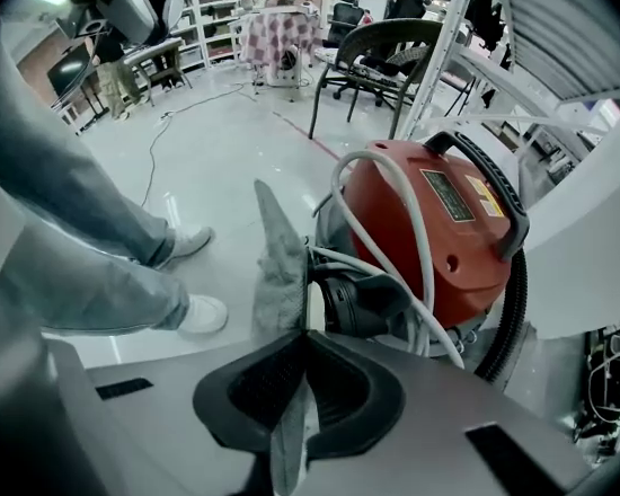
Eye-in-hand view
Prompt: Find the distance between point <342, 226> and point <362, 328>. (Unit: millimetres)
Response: 111 mm

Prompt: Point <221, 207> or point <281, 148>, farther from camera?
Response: Point <281, 148>

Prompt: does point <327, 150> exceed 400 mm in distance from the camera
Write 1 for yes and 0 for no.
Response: 1

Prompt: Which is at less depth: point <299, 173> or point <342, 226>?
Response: Point <342, 226>

